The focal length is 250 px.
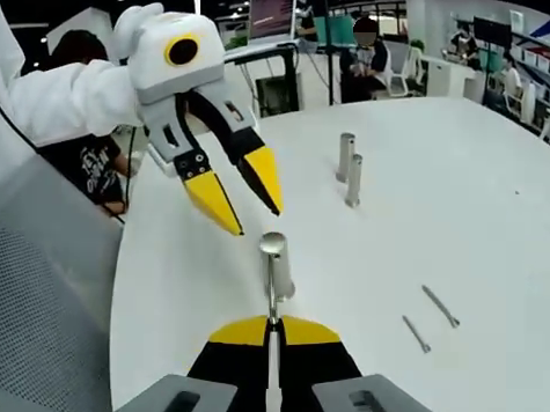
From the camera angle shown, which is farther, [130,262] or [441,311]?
[130,262]

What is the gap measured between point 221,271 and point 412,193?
0.840 ft

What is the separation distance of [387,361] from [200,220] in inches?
9.97

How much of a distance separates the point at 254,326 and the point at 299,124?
1.579ft

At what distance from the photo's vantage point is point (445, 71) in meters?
2.192

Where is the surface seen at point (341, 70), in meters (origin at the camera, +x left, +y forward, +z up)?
(-0.628, 1.996, 1.264)

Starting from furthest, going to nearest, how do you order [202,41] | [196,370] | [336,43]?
[336,43], [202,41], [196,370]

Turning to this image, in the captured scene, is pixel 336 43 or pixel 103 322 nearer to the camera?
pixel 103 322

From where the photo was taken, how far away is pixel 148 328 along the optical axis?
0.183m

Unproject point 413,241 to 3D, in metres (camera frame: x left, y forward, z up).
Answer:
(-0.148, 0.232, -0.037)

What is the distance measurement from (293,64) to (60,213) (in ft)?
2.710

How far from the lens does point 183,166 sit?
16.0 cm

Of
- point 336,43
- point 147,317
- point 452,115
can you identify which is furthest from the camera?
point 336,43

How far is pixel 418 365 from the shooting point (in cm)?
13.4

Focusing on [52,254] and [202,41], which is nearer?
[202,41]

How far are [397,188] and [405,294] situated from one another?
0.165m

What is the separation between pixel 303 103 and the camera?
2.027 metres

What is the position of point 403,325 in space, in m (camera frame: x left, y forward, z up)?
(-0.106, 0.164, -0.096)

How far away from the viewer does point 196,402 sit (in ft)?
0.154

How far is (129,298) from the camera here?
21.0 cm

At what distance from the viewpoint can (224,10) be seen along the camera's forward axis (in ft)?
12.322

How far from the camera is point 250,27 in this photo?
760 mm

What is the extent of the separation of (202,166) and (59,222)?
0.677 ft
